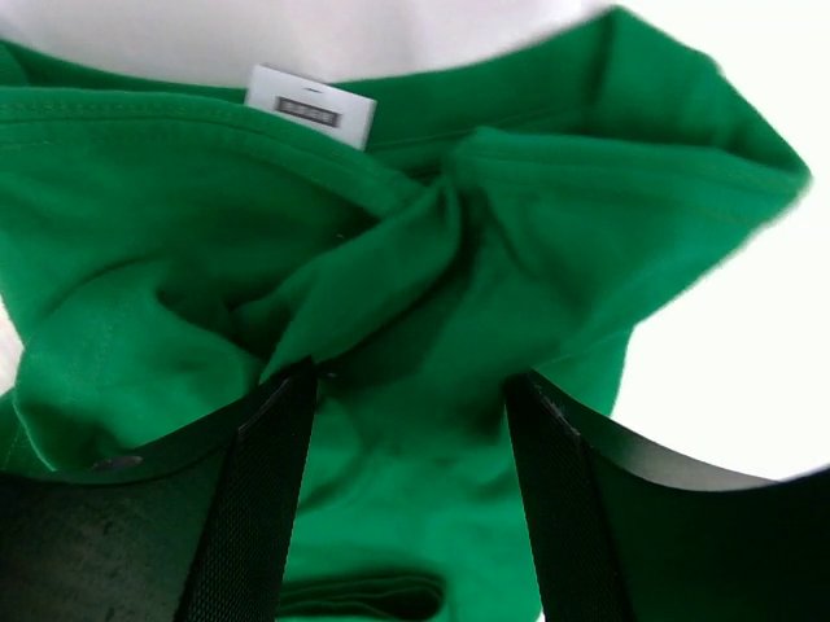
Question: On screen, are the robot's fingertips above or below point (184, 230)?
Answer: below

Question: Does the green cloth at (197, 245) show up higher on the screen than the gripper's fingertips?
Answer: yes

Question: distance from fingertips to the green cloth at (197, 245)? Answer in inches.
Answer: approx 2.6 inches

